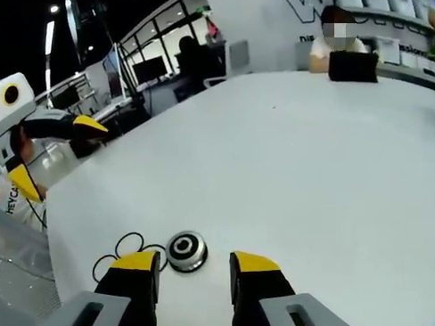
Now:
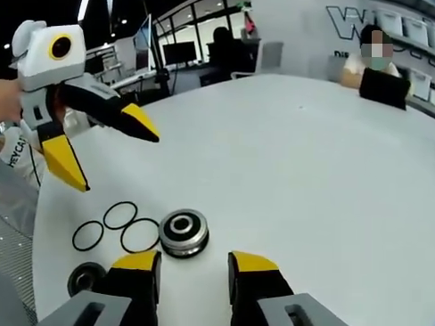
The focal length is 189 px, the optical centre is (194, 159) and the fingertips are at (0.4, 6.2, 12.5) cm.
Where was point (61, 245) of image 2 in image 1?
[84, 281]
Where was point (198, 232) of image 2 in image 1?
[197, 248]
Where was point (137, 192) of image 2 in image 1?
[135, 220]
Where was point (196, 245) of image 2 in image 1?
[198, 259]
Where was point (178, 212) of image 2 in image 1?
[179, 235]
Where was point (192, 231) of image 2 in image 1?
[193, 249]
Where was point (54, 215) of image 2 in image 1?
[69, 256]
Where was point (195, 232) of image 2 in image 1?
[195, 249]
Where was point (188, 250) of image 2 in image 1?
[191, 265]
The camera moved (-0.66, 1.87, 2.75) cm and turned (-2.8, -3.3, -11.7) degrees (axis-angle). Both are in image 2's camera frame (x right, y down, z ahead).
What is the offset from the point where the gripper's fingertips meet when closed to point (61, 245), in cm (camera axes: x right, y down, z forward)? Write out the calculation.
Match in image 1: (84, 281)
Lens distortion: too large to triangulate
Estimated depth ≈ 16.0 cm
Right of the camera ≈ -15.2 cm
Down from the camera ≈ 9.8 cm
Offset = (right, down, depth) - fingertips = (-15.2, 9.8, 16.0) - (0.4, 6.2, 12.5) = (-15.6, 3.6, 3.5) cm
Between the fingers? no
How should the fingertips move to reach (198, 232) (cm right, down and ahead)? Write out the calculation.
Match in image 1: (197, 248)
Lens distortion: small
Corrected for the turn = (197, 248) rotated by (2.8, 3.3, 11.7) degrees = (191, 237)
Disparity in x = 191 - 198 = -7 px, too small to triangulate
Estimated depth ≈ 14.3 cm
Right of the camera ≈ 0.3 cm
Down from the camera ≈ 5.8 cm
Offset = (right, down, depth) - fingertips = (0.3, 5.8, 14.3) - (0.4, 6.2, 12.5) = (-0.1, -0.4, 1.8) cm
Between the fingers? no
